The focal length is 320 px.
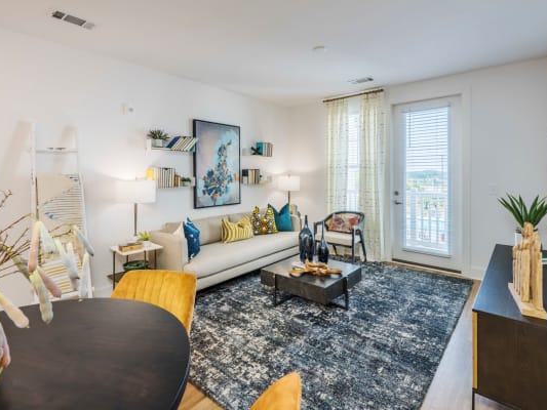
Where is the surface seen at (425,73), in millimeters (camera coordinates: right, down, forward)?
(1934, -1680, 4066)

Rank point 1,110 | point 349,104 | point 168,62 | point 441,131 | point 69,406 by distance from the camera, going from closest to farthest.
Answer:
point 69,406 < point 1,110 < point 168,62 < point 441,131 < point 349,104

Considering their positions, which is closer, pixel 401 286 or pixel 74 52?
pixel 74 52

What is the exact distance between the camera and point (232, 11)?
253 centimetres

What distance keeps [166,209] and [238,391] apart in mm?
2624

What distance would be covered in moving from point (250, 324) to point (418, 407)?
1418 mm

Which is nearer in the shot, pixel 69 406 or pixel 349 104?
pixel 69 406

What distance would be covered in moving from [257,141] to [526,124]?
11.8 feet

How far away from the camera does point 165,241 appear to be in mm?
3399

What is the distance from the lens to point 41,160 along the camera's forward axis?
2986mm

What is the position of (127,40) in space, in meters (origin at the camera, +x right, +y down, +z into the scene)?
(-1.38, -1.56, 3.00)

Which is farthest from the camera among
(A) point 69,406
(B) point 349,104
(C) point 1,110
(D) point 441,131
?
(B) point 349,104

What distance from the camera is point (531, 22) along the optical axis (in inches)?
109

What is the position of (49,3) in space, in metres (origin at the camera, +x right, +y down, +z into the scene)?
(-1.67, -1.50, 2.36)

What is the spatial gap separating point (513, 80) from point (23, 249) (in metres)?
4.84

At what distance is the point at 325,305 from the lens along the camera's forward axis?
317cm

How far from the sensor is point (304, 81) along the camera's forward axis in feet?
14.2

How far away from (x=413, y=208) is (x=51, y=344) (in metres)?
4.53

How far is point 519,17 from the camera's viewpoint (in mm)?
2687

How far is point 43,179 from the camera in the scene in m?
2.90

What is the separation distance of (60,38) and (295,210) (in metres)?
3.67

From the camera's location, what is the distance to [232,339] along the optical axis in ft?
8.34

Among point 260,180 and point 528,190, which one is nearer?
point 528,190
